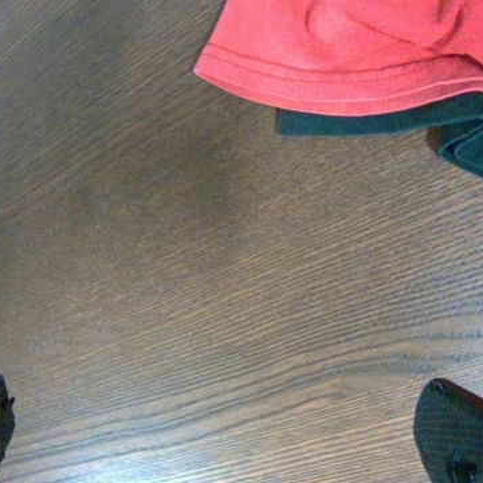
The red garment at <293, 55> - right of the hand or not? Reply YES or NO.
YES.

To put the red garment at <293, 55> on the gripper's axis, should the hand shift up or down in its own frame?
Up.

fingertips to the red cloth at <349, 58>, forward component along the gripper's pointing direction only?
15.4 centimetres.

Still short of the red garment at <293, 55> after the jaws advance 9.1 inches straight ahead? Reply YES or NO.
NO.

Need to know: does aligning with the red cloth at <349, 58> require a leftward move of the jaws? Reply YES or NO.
NO.

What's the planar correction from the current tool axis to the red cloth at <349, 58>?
6.4 centimetres right; 6.4 centimetres up.

